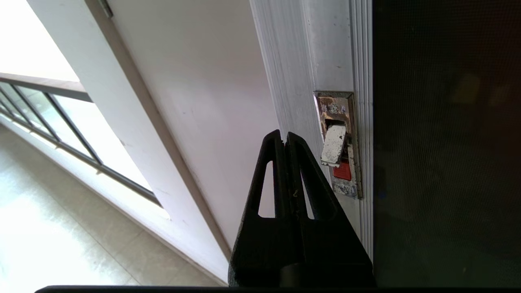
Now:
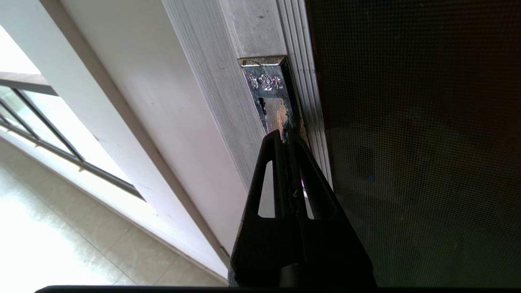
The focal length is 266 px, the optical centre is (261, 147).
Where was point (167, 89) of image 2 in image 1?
[201, 102]
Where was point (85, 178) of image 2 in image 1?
[101, 180]
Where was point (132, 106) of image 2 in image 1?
[163, 115]
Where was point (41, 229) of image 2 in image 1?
[54, 229]
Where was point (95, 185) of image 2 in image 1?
[110, 188]
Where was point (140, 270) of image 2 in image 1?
[149, 275]
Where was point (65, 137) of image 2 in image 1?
[87, 140]
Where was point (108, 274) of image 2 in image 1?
[116, 277]
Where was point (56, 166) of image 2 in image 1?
[73, 168]
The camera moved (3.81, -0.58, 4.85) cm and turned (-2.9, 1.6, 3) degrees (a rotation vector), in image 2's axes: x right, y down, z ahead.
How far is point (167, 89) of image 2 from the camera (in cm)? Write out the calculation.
Same point in image 1: (201, 102)
Lens distortion: small
With the camera's turn undone = (201, 102) rotated by (2.9, -1.6, -3) degrees = (190, 91)
Shift in x = 190 - 167 = 23 px
Pixels from centre = 190 - 261 = -71 px
Depth = (focal length · move right - pixels from centre · move ahead) / shift = (266 · 3.81 - (-71) · 4.85) / 23 = (1013.46 - (-344.35)) / 23 = 1357.81 / 23 = 59.0 cm
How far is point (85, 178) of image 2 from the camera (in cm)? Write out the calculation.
Same point in image 1: (101, 180)
Lens distortion: small
With the camera's turn undone = (101, 180) rotated by (2.9, -1.6, -3) degrees = (93, 175)
Shift in x = 93 - 85 = 8 px, too small to triangulate
Estimated depth ≈ 213.5 cm
